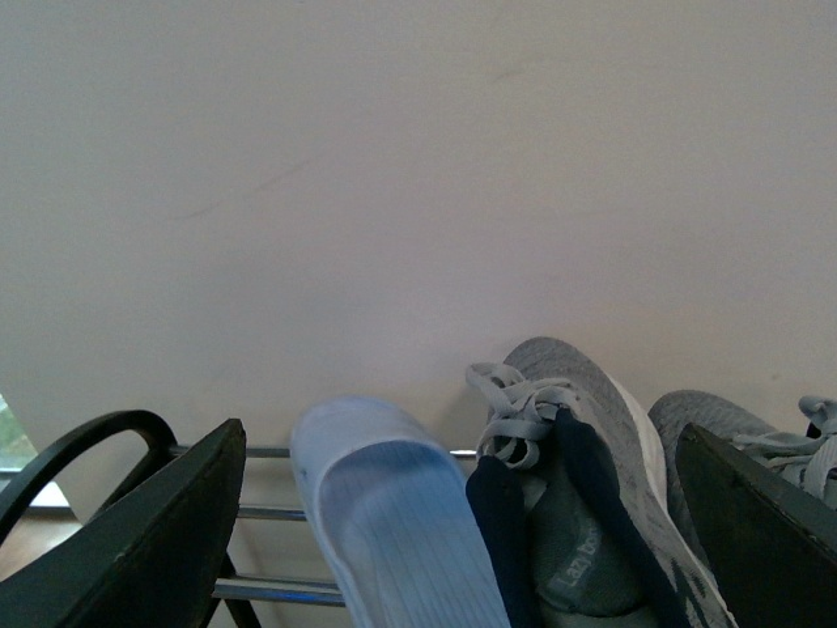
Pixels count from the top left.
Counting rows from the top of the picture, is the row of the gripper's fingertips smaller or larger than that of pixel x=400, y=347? larger
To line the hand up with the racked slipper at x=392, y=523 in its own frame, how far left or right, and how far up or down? 0.024 m to the left, 0.189 m down
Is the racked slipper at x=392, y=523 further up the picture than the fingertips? no
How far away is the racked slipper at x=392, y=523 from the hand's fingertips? ~0.231 m
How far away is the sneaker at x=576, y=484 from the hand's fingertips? ~0.097 m
